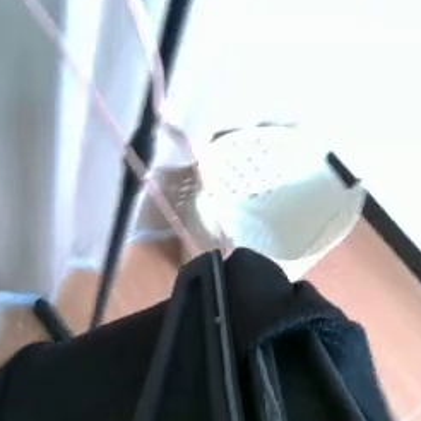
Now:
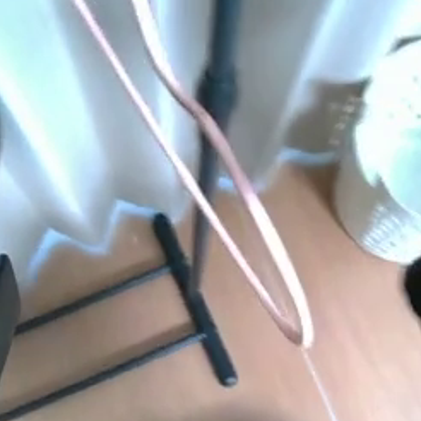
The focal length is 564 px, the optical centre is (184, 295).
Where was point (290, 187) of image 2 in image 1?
[147, 261]
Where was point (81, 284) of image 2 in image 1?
out of view
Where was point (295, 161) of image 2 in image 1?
[146, 238]
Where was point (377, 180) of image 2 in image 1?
[222, 236]
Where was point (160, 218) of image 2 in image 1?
[39, 303]
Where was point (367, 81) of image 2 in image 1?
[195, 165]
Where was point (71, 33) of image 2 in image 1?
out of view
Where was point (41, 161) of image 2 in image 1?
out of view
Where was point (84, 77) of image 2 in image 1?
out of view
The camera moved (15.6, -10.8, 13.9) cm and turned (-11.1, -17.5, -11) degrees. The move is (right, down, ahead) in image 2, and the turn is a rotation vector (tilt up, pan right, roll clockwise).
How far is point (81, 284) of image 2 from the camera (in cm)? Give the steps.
In image 1: out of view, so can't triangulate
Estimated depth ≈ 125.8 cm
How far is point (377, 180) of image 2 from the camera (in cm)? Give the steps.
In image 1: (222, 236)
Lens distortion: small
With the camera's turn undone = (222, 236) rotated by (11.1, 17.5, 11) degrees = (433, 140)
Parallax in x = 433 − 377 = 56 px
Pixels from centre = 433 − 184 = 249 px
Depth = (focal length × move right − pixels from centre × move ahead) / parallax = (564 × 15.6 − 249 × 13.9) / 56 = (8798.4 − 3461.1) / 56 = 5337.3 / 56 = 95.3 cm
